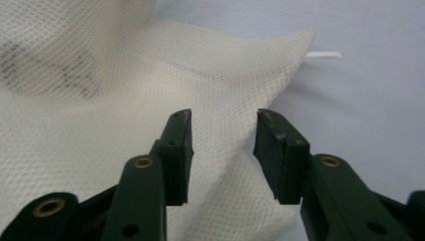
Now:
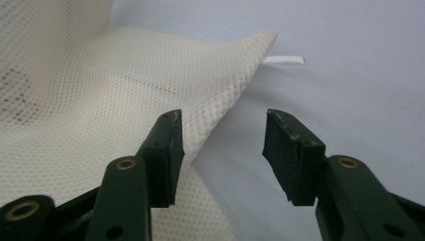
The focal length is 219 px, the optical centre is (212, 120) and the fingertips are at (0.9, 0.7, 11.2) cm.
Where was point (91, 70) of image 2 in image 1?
[141, 57]
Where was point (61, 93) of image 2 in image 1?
[116, 75]
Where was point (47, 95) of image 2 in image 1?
[106, 76]
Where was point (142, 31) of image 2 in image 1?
[184, 25]
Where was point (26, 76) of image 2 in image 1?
[95, 57]
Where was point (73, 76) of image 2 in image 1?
[125, 61]
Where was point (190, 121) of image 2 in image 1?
[238, 109]
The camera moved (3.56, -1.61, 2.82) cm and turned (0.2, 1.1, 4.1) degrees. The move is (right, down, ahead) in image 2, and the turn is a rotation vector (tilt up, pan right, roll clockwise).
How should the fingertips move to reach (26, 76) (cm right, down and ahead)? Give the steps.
Match in image 1: (95, 57)
Lens distortion: small
With the camera's turn undone = (95, 57) rotated by (-0.2, -1.1, -4.1) degrees = (85, 66)
Disparity in x = 85 - 26 = 59 px
Pixels from centre = 85 - 212 = -127 px
Depth = (focal length * move right - pixels from centre * move ahead) / disparity = (219 * 3.56 - (-127) * 2.82) / 59 = (779.64 - (-358.14)) / 59 = 1137.78 / 59 = 19.3 cm
Right of the camera ≈ -16.6 cm
Down from the camera ≈ -3.9 cm
From the fingertips = (right, down, depth) - fingertips = (-16.6, -3.9, 19.3) - (0.9, 0.7, 11.2) = (-17.5, -4.6, 8.1) cm
Would the fingertips close on that exact spot? no
